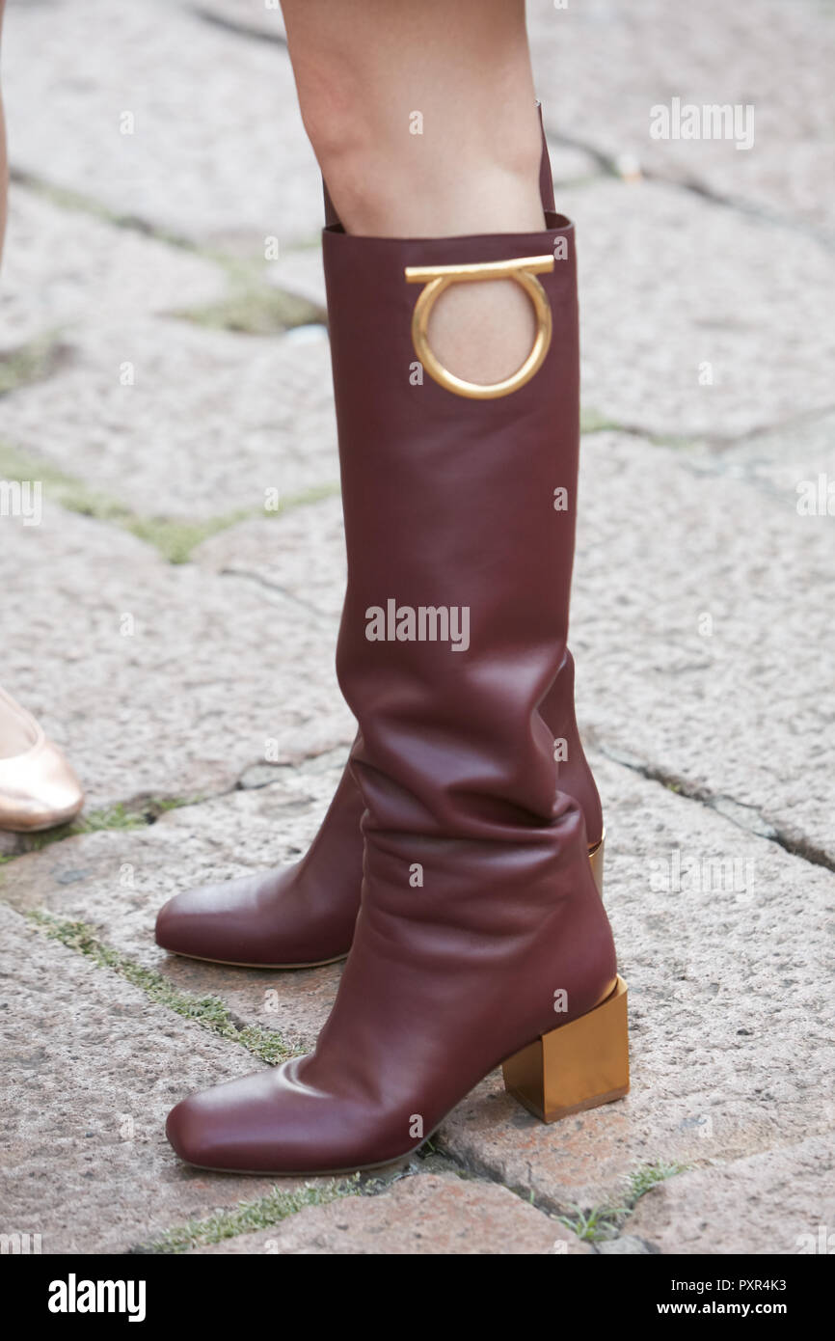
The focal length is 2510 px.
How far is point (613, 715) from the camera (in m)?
1.616
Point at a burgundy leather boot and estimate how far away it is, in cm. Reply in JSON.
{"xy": [447, 736], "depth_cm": 116.6}
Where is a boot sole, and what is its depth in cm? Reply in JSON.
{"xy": [533, 1080], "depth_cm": 123.8}
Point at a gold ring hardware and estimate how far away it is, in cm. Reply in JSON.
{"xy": [468, 275], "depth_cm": 111.3}
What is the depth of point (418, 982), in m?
1.190
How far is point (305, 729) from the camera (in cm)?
162.5
